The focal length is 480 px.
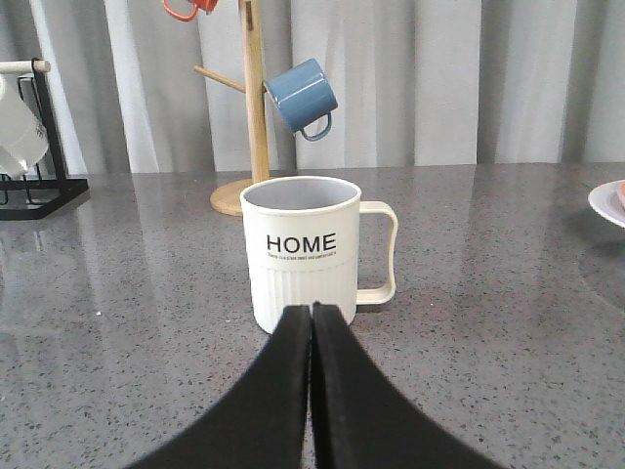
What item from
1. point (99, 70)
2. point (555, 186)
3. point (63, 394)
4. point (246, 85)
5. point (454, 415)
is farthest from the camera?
point (99, 70)

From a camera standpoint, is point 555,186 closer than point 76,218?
No

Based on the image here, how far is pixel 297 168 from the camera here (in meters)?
0.763

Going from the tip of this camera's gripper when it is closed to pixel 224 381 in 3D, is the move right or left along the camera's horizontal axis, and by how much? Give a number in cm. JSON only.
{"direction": "left", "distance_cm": 5.7}

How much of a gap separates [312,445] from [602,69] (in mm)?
769

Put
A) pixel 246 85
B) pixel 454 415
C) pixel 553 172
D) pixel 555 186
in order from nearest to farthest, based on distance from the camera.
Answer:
pixel 454 415, pixel 246 85, pixel 555 186, pixel 553 172

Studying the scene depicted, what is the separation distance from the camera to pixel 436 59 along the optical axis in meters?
0.684

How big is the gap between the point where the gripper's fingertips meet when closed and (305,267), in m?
0.180

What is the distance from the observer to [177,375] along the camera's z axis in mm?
300

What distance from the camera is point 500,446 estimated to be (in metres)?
0.240

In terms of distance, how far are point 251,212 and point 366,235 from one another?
0.215 metres

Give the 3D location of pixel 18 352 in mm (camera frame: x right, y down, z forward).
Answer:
(-203, 87, 329)

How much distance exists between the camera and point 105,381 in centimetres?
29.8

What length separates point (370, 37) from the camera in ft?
2.247

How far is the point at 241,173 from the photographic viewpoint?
74.2 centimetres

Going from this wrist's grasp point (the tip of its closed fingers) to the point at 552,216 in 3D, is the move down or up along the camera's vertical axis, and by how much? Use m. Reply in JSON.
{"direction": "up", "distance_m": 0.041}

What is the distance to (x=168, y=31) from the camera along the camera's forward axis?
2.407ft

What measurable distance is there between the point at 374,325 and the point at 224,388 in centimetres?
11.3

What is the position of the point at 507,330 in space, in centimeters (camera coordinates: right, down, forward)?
(13.1, 7.3, 33.0)

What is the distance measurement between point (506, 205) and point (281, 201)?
0.319m

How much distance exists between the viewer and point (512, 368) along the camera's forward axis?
29.3cm

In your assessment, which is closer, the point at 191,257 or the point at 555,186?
the point at 191,257

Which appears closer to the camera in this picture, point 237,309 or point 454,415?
point 454,415

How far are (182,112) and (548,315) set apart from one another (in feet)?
2.024

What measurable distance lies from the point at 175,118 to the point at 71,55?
0.170 metres

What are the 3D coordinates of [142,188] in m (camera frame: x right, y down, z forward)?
(-0.246, -0.051, 0.678)

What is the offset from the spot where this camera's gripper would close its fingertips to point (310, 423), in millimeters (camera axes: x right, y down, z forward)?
(-3, 59, 103)
